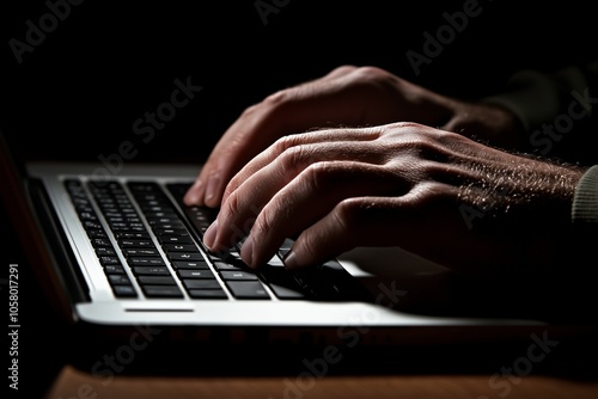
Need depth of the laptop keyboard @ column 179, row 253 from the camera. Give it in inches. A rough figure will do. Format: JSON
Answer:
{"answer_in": 27}
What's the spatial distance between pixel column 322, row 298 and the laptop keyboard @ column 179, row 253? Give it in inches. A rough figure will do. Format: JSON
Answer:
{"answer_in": 4}
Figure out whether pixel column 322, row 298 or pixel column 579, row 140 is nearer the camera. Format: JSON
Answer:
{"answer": "pixel column 322, row 298"}
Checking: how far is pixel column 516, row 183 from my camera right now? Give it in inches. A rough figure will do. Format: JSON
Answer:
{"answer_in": 27}
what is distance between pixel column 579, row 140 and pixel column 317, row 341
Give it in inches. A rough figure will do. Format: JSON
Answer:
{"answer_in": 18}
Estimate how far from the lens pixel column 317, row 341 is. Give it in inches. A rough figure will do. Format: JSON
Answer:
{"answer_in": 24}
